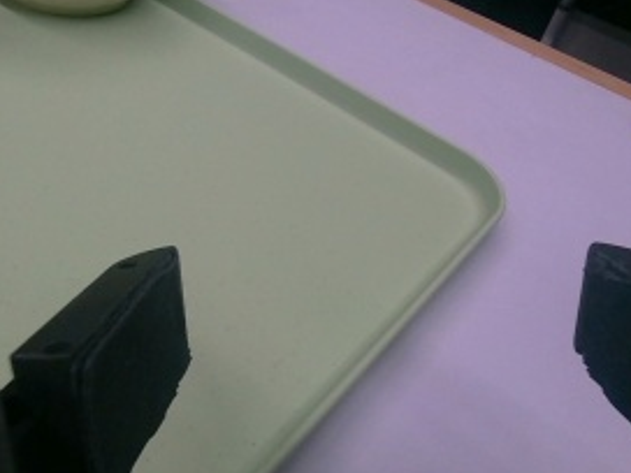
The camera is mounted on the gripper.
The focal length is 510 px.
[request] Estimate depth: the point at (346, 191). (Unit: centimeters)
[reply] Somewhere near 22.9 centimeters.
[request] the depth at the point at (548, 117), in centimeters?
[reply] 32.5 centimeters from the camera.
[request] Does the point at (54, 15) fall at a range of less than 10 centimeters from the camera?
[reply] No
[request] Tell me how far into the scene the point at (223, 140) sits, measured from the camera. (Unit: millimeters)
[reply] I'd estimate 240 millimeters.
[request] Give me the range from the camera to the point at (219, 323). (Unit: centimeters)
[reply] I'd estimate 16.9 centimeters.
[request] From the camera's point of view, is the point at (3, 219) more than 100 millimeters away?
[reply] Yes
